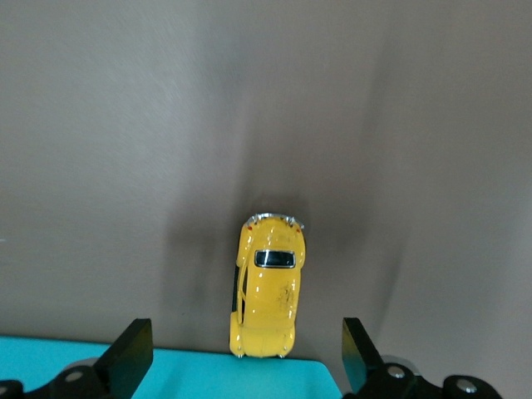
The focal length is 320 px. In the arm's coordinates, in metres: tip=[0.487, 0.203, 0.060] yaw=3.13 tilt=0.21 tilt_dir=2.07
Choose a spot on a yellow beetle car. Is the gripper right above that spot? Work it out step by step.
Yellow beetle car: at (270, 258)
Spot straight below the gripper: (245, 286)
Error right in the picture ≈ 0.016 m
Error up in the picture ≈ 0.018 m
Picture right, in the arm's axes = (cos(yaw), sin(yaw)) = (cos(3.13), sin(3.13)) = (-1.000, 0.012)
Picture up, in the arm's axes = (-sin(yaw), cos(yaw)) = (-0.012, -1.000)
Move = error right × picture right + error up × picture up = 0.016 × (-1.000, 0.012) + 0.018 × (-0.012, -1.000) = (-0.016, -0.018) m
New position = tip + move = (0.487, 0.203) + (-0.016, -0.018) = (0.471, 0.185) m
Length of the move = √((-0.016)² + (-0.018)²) = 0.024 m
Lined up (within 0.02 m)? 0.024 ≥ 0.02, so no
